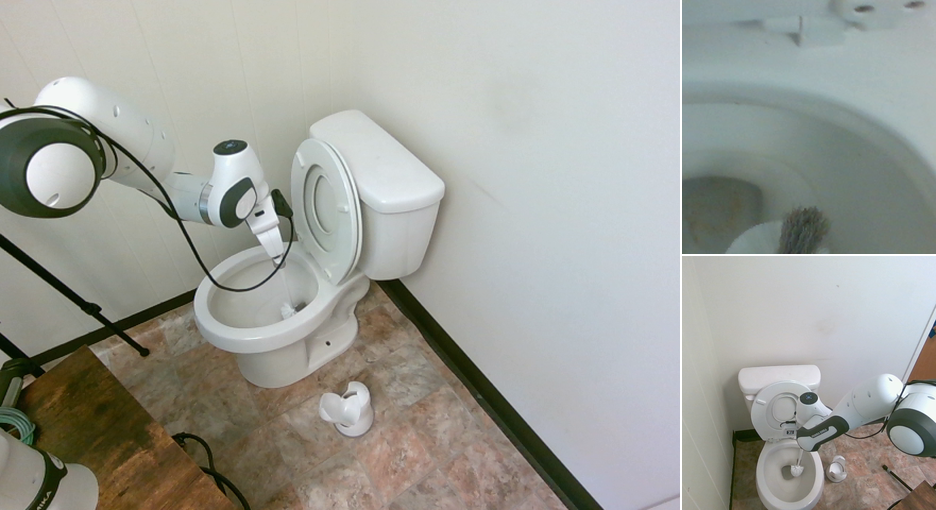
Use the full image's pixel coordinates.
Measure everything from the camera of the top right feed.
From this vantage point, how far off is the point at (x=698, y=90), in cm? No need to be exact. 35 cm
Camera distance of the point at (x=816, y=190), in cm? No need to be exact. 49 cm
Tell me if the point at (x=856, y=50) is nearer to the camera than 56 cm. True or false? true
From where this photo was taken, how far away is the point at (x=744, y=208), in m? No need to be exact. 0.60 m
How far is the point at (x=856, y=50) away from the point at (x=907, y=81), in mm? 27 mm
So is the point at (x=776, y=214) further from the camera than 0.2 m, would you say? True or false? true
